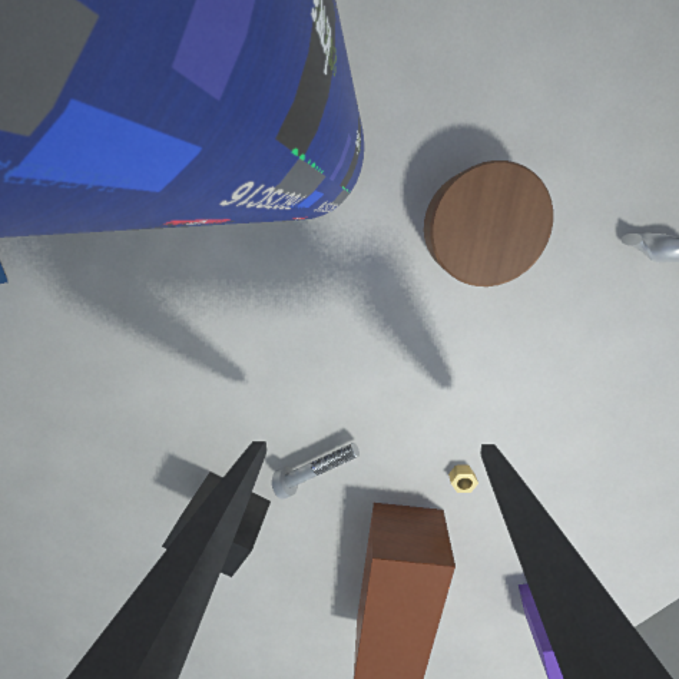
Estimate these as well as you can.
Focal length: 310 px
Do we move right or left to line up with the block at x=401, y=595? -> Going by the photo, right.
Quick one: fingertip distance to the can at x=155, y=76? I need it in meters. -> 0.135 meters from the fingertips.
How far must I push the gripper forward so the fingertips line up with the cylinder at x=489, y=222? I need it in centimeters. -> Approx. 0.9 centimeters.
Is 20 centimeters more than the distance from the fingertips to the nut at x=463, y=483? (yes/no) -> Yes.
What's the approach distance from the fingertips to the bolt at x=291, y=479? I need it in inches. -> Approx. 0.7 inches.
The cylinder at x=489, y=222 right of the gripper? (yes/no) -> Yes.
